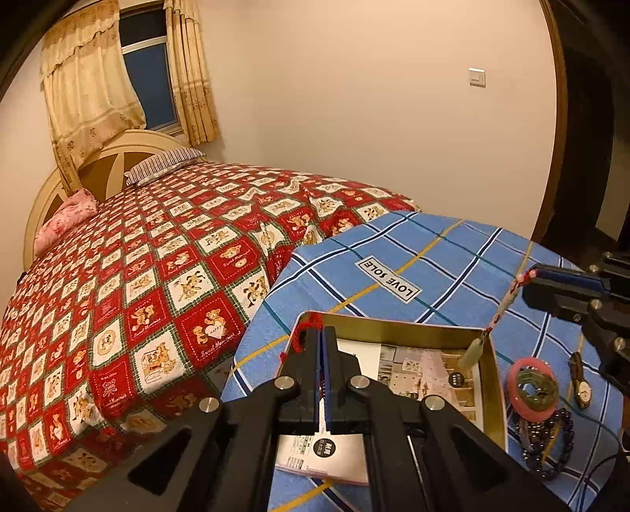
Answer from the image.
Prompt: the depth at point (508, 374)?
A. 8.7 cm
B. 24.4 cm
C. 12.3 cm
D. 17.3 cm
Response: D.

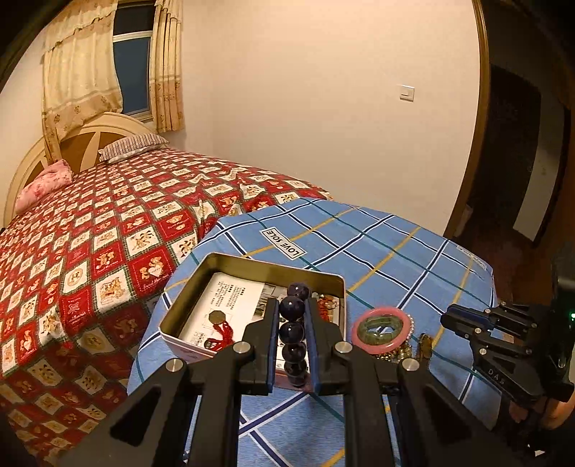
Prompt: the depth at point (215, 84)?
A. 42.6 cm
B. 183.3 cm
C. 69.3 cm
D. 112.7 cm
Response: B.

